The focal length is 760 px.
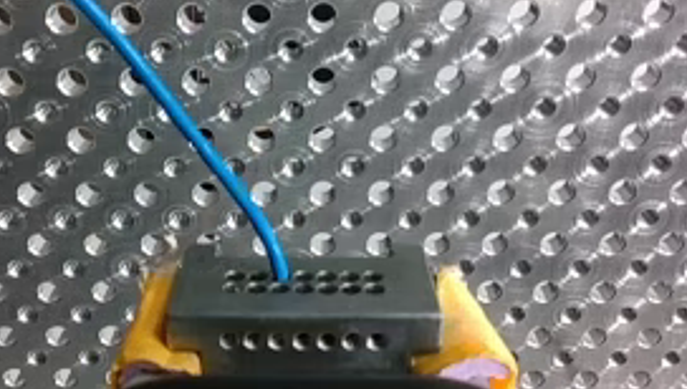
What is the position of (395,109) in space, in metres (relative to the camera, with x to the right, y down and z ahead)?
(0.017, -0.027, 0.247)

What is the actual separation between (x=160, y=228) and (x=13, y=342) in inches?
3.14

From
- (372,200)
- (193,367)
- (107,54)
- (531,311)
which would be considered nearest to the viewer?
(193,367)

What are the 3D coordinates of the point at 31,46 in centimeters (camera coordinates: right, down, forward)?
(-9.8, -4.6, 23.3)

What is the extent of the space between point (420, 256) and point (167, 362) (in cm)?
4.4

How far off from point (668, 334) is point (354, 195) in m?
0.13

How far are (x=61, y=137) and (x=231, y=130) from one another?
57mm

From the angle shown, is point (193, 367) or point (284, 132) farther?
point (284, 132)

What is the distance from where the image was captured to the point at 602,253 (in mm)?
274

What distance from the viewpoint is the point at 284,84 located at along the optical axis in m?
0.24

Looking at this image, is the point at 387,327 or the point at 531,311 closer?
the point at 387,327

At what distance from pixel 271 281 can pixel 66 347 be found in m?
0.20

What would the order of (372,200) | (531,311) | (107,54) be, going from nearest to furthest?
(107,54) < (372,200) < (531,311)

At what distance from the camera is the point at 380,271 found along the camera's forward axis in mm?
123

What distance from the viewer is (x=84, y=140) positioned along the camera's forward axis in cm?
25.0

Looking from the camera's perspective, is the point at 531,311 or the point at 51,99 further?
the point at 531,311

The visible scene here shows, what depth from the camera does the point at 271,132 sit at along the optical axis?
0.25m

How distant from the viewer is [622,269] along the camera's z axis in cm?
27.7

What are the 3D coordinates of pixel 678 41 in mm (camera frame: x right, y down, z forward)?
(102, -47, 240)

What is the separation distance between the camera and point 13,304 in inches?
10.88

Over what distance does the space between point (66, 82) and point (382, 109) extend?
102 mm

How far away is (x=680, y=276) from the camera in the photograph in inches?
10.99

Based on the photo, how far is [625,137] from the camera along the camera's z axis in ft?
0.83
